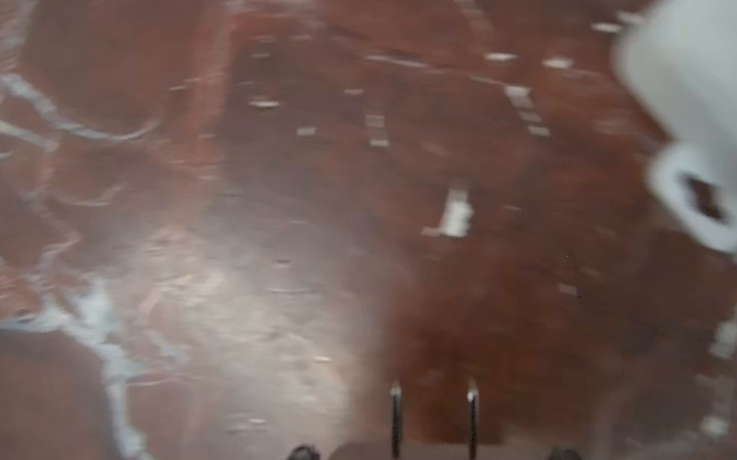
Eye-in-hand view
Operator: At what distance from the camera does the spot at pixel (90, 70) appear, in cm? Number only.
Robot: 14.1
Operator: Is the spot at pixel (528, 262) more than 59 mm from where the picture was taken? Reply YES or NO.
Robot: YES
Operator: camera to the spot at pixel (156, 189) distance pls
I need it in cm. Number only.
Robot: 14.1
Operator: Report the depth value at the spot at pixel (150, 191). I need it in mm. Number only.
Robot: 141
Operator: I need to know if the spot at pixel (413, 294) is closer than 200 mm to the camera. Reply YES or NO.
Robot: YES
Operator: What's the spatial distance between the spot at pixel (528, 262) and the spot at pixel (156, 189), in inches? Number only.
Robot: 3.9
